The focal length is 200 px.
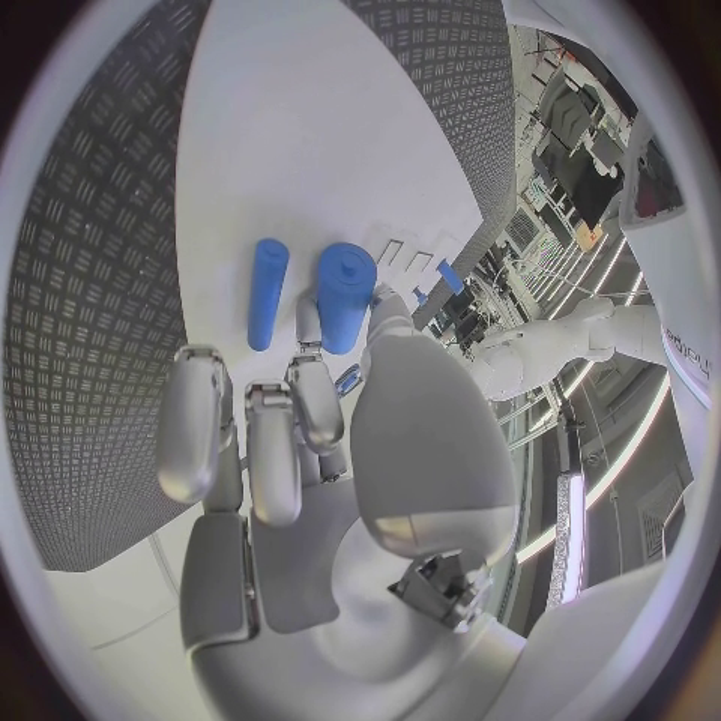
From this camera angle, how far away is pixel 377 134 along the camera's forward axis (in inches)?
2.86

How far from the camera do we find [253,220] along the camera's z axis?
7.0cm

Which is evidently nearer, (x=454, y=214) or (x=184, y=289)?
(x=184, y=289)

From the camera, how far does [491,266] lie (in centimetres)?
61.3

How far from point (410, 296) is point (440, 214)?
0.111 meters

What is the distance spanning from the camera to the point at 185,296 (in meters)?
0.069

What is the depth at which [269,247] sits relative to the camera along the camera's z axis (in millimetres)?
77

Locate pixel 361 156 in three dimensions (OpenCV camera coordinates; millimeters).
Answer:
(4, -77, 78)

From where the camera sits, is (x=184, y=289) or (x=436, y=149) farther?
(x=436, y=149)

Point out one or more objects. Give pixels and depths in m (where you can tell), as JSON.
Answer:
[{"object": "thick blue cylinder", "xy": [347, 295]}, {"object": "thinner blue peg", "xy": [265, 293], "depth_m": 0.086}]

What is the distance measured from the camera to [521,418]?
2.143m

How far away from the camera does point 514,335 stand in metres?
0.318

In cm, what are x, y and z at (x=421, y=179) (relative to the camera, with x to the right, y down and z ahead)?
(4.7, -10.0, 11.4)

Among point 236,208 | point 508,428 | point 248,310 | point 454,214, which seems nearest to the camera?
point 236,208

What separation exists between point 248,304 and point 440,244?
21.8 centimetres

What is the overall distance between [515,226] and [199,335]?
2.588m

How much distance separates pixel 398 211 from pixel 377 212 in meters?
0.022

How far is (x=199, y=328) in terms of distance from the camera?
8.6 centimetres
